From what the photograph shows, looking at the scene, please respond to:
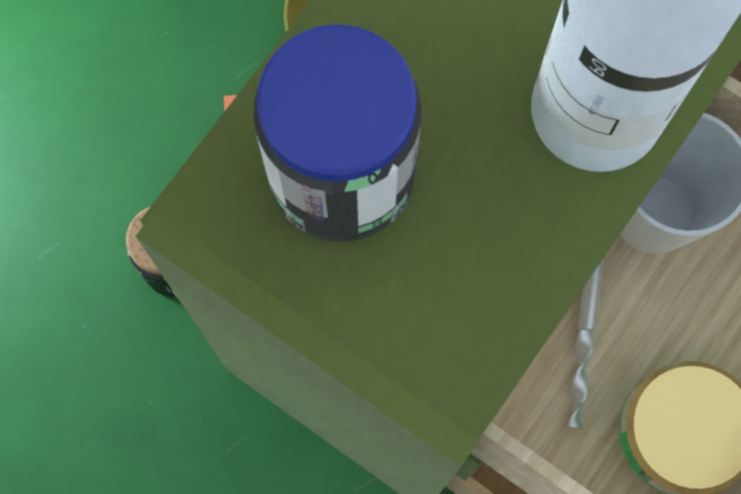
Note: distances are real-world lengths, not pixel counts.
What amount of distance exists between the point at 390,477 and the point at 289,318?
413 mm

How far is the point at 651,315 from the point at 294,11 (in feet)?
1.78

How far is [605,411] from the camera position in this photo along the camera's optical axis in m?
0.91

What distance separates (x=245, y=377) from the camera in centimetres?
119.0

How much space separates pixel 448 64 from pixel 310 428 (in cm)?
52.3

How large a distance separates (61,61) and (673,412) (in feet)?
2.41

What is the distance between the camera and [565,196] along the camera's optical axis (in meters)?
0.77

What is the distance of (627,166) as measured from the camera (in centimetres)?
77.6

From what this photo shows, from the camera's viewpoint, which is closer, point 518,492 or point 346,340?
point 346,340

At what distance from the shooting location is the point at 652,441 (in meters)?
0.87

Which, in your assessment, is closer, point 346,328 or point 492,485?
point 346,328

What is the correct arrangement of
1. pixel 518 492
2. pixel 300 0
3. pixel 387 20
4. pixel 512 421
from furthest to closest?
1. pixel 300 0
2. pixel 518 492
3. pixel 512 421
4. pixel 387 20

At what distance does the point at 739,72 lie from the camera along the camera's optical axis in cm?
211.6

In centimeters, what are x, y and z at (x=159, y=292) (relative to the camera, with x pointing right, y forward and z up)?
(-19.4, 126.6, -4.1)

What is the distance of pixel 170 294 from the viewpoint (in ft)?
4.14

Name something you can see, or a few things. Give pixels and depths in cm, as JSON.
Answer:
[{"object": "cup", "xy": [691, 191], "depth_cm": 92.9}]

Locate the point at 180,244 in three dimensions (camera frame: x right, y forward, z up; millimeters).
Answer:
(-106, 765, 2)

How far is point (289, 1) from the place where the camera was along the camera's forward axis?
129.6cm
